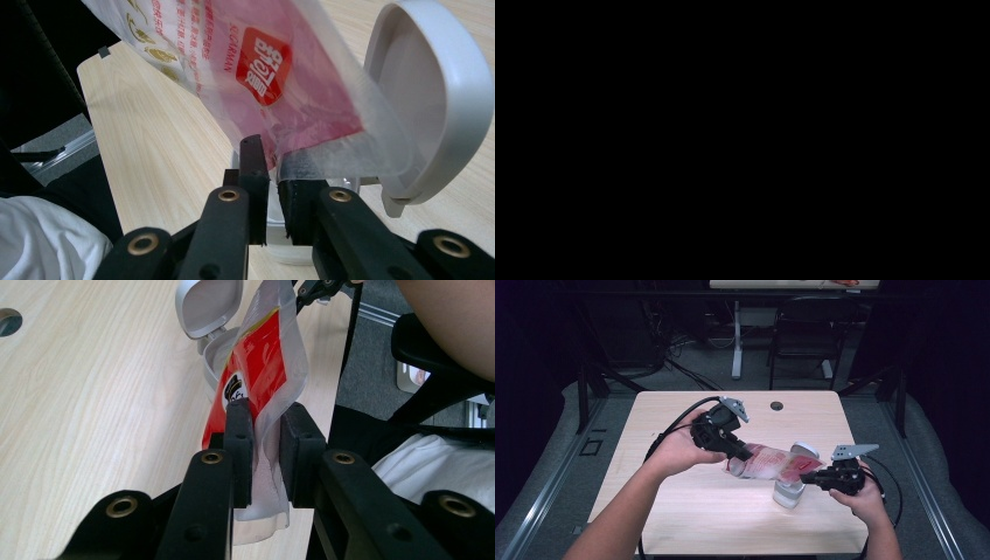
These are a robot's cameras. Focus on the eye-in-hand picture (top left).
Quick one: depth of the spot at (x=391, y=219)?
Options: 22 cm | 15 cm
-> 22 cm
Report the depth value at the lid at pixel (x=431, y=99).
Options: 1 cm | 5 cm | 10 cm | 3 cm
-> 10 cm
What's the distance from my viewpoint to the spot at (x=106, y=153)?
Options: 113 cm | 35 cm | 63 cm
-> 35 cm
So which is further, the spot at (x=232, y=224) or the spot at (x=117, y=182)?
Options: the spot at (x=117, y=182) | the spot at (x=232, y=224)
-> the spot at (x=117, y=182)
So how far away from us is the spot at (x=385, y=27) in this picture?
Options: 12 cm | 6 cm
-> 12 cm
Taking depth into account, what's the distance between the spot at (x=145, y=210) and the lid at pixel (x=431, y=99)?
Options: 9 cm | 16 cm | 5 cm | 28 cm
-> 28 cm
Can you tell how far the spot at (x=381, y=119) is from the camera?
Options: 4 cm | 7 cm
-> 7 cm
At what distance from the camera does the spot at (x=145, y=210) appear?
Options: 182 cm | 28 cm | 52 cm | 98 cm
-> 28 cm
